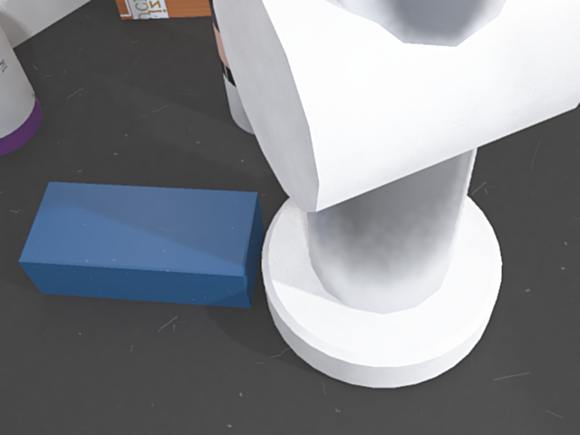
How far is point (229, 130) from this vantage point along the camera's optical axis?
48.3 cm

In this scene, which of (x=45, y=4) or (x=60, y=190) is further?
(x=45, y=4)

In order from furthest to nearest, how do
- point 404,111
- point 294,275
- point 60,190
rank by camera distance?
1. point 60,190
2. point 294,275
3. point 404,111

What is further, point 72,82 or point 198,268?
point 72,82

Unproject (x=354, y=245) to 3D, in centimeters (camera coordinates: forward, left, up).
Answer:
(31.1, -2.8, -1.2)

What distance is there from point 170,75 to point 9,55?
112 millimetres

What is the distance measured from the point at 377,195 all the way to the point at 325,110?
0.077m

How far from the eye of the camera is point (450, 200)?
295 mm

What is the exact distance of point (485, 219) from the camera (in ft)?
1.275

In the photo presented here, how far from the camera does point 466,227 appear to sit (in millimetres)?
384

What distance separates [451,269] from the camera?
370 mm

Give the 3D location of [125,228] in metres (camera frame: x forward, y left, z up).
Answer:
(0.395, 0.091, -0.006)

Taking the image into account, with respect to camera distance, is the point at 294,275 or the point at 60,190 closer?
the point at 294,275

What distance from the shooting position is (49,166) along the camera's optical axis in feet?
1.561

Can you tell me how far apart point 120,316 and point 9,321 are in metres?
0.065

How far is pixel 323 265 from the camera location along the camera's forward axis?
34.8cm

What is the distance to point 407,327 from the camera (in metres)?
0.353

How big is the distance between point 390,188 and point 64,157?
0.930 ft

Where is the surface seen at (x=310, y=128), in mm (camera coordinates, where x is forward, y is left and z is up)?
(208, -6, 26)

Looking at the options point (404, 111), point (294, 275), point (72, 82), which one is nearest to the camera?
point (404, 111)

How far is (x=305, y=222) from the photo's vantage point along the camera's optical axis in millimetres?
393

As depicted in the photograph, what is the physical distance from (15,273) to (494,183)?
29.8cm

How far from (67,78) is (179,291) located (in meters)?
0.218
